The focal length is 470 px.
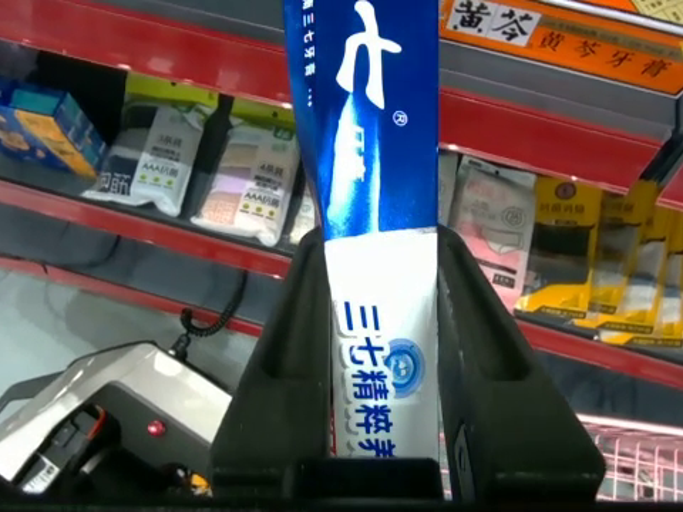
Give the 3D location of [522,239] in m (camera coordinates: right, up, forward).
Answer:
(0.266, 0.024, 0.692)

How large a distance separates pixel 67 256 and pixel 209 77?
0.973 m

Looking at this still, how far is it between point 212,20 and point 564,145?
23.5 cm

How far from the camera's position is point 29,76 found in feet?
2.537

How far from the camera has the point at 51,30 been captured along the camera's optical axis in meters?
0.317

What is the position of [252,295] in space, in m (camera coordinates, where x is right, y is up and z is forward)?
(-0.211, -0.092, 1.085)

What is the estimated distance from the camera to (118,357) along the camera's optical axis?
90.2 centimetres

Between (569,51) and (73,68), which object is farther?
(73,68)

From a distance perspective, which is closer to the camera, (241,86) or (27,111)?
(241,86)

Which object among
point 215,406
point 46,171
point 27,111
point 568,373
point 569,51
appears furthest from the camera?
point 568,373

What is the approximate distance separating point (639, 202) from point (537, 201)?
6.07 inches

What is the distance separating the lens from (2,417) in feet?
2.947

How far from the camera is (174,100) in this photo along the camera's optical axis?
0.742 metres

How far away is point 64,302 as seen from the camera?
3.752 feet

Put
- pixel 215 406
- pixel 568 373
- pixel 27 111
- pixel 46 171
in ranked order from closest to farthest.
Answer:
pixel 27 111 → pixel 46 171 → pixel 215 406 → pixel 568 373

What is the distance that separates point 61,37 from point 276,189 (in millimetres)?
398

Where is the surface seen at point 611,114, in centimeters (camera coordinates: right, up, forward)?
(16.3, 8.6, 28.3)

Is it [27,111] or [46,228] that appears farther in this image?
[46,228]

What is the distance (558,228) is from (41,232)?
1.127 meters

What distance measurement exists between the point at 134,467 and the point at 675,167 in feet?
3.095

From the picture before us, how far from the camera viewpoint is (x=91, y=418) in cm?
88.7

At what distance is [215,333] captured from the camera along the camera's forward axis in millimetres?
1049

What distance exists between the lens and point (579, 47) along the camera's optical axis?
277mm
